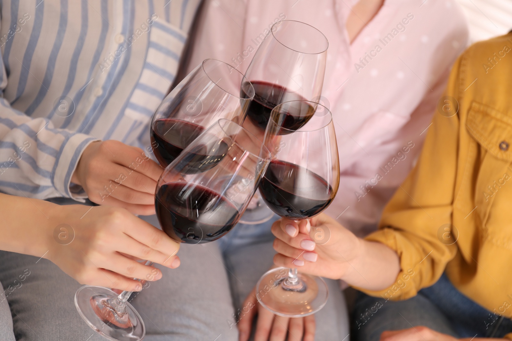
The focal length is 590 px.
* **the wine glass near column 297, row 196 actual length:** 19.8 cm.
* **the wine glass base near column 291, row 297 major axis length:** 7.9 cm.
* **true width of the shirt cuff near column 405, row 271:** 9.2 cm.
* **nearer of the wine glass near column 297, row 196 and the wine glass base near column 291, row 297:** The wine glass.
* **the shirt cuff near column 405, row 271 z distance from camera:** 73.4 cm.
